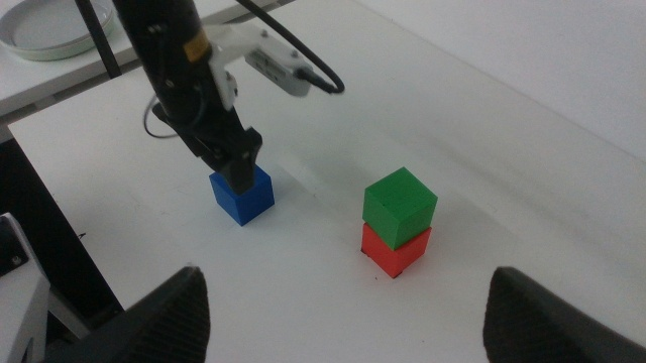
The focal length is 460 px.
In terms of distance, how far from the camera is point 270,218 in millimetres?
532

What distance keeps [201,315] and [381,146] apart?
518 mm

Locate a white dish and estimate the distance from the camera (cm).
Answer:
[45, 29], 76.8 cm

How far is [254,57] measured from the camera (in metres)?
0.401

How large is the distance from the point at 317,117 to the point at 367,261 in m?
0.241

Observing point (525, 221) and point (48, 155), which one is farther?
point (48, 155)

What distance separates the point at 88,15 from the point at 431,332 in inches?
23.30

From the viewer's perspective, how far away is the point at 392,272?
47.4 cm

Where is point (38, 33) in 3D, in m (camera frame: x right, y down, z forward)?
(-0.462, -0.250, 0.762)

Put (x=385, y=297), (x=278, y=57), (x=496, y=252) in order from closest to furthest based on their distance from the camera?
(x=278, y=57) < (x=385, y=297) < (x=496, y=252)

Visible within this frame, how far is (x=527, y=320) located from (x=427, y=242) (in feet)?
1.274

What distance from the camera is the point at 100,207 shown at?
1.782 ft

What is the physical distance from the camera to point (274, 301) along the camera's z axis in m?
0.464

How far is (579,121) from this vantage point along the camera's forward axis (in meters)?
0.625

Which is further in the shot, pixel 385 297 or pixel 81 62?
pixel 81 62

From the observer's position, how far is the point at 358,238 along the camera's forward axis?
20.24 inches

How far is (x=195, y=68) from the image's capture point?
1.124ft

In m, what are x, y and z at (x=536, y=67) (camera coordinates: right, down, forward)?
(0.304, -0.162, 0.633)
